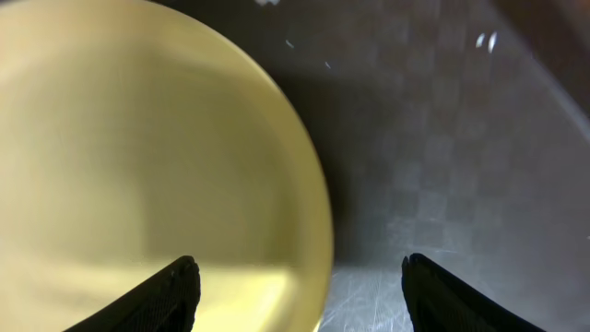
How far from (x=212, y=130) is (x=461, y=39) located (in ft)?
0.382

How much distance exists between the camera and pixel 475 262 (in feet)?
0.432

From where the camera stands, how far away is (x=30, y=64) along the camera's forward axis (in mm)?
129

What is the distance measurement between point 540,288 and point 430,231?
0.055 meters

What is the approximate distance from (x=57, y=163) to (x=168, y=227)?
0.058 meters

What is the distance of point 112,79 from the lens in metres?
0.132

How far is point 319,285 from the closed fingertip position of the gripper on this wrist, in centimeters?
3.6

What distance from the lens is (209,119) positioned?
0.132 m

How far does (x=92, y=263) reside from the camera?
133mm

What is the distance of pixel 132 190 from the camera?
13.3 centimetres

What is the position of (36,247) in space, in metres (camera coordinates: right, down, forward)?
(-0.117, 0.037, 0.133)

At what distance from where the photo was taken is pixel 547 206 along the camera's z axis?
0.130 meters

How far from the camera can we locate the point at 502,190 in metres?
0.130

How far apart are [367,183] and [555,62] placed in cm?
9.8

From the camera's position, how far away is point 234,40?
132mm

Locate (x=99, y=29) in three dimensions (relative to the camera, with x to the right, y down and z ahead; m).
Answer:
(-0.083, -0.058, 0.124)

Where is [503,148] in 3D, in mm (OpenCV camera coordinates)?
(91, -8, 130)

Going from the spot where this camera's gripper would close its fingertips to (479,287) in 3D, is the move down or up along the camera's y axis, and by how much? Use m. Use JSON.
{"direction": "down", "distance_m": 0.020}

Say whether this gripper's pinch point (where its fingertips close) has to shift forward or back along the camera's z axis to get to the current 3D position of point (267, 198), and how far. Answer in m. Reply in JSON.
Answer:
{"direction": "forward", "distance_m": 0.036}

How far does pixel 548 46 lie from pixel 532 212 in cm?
7.3

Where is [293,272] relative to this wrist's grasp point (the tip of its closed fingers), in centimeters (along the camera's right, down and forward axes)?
(0.0, 1.2, 3.3)

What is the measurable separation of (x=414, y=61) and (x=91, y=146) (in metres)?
0.148
